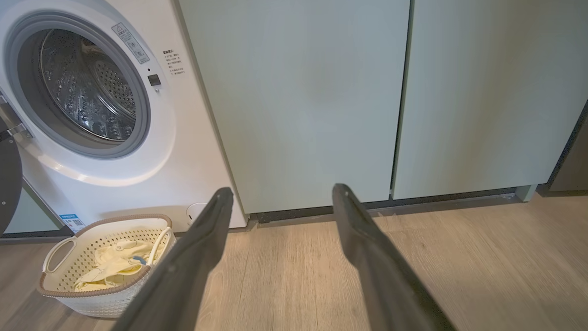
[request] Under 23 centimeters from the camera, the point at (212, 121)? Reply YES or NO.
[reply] NO
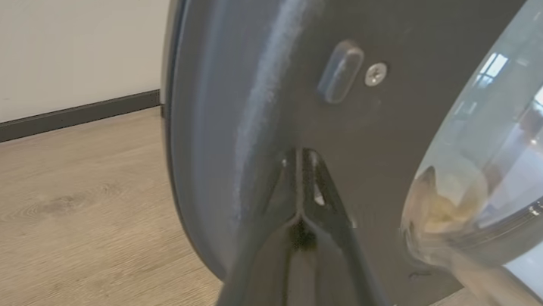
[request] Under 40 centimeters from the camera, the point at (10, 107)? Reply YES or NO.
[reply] NO
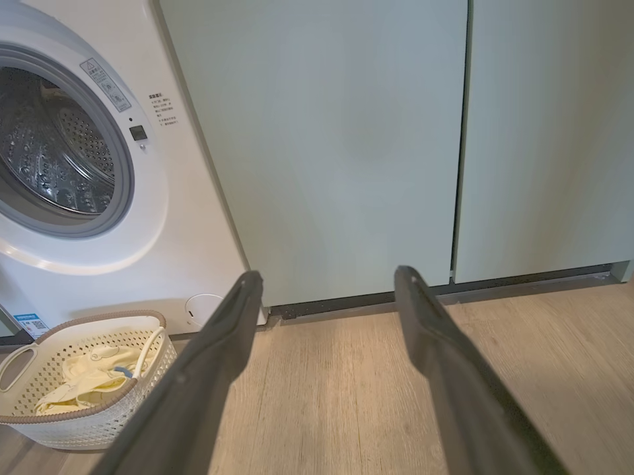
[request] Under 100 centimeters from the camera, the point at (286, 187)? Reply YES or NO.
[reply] YES
